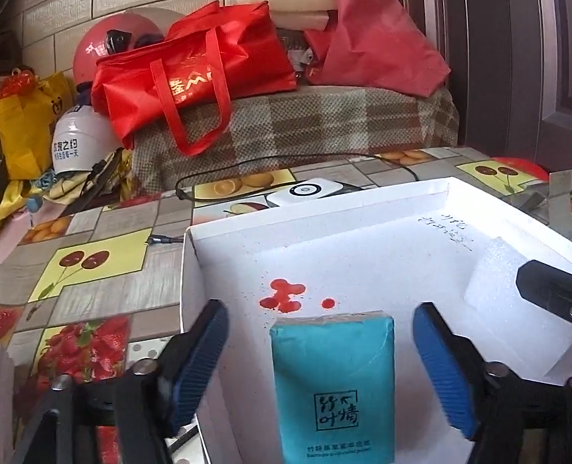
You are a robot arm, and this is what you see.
How far does the point at (254, 357) sit from the white box at (485, 198)?
~27.2 cm.
camera to the blue tissue pack at (334, 398) distance pls
~10.6 cm.
What's the camera depth reading for the point at (443, 459)?
~10.8 cm.
i need the depth for the point at (174, 254)
~31.4 cm.
What's the camera's distance to the point at (465, 50)?
~56.0 cm.
Need to know the nearer one: the point at (210, 66) or the white box at (485, 198).
The white box at (485, 198).
